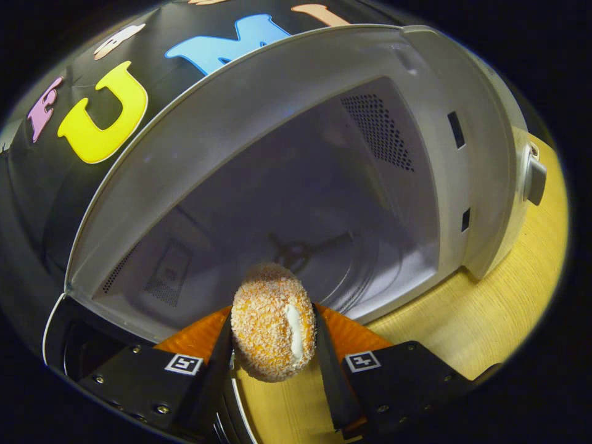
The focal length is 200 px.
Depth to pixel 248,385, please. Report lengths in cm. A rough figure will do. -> Somewhere near 15 centimeters.
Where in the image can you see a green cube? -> I can't spot any green cube.
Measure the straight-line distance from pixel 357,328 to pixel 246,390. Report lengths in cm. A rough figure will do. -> Looks like 17 centimeters.
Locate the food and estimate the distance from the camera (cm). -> 274,330, 10 centimeters
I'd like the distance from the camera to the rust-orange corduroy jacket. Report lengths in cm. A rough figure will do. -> The camera can't see the rust-orange corduroy jacket from here.
